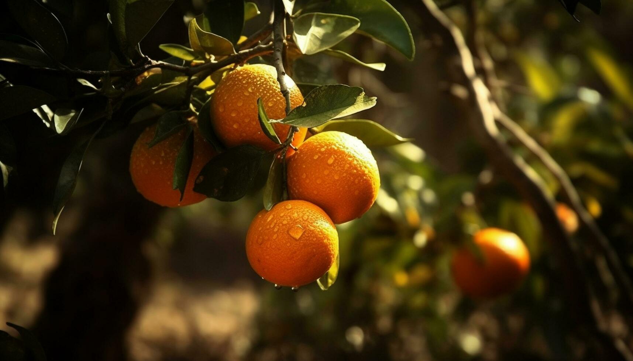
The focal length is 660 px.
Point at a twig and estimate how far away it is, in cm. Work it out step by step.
Location: (166, 66)
Opposite edges: (31, 68), (270, 51)
Apparent span = sqrt((270 - 31)^2 + (68 - 51)^2) = 240 px
Physical span: about 19.1 cm
Distance = focal length * physical span / apparent span = 660 * 19.1 / 240 = 52.5 cm
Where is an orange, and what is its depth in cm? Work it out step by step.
Location: (245, 107)
Opposite edges: (210, 109), (302, 103)
Apparent span = sqrt((302 - 210)^2 + (109 - 103)^2) = 92 px
Physical span: about 6.9 cm
Distance = focal length * physical span / apparent span = 660 * 6.9 / 92 = 49.5 cm
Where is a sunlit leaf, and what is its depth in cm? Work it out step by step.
Location: (363, 131)
Opposite edges: (313, 128), (410, 140)
Apparent span = sqrt((410 - 313)^2 + (140 - 128)^2) = 98 px
Physical span: about 8.5 cm
Distance = focal length * physical span / apparent span = 660 * 8.5 / 98 = 57.2 cm
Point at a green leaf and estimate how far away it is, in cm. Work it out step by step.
Location: (69, 178)
Opposite edges: (52, 233), (103, 122)
Apparent span = sqrt((103 - 52)^2 + (233 - 122)^2) = 122 px
Physical span: about 9.2 cm
Distance = focal length * physical span / apparent span = 660 * 9.2 / 122 = 49.8 cm
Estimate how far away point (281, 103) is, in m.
0.499
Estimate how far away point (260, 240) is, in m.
0.481
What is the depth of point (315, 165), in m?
0.491
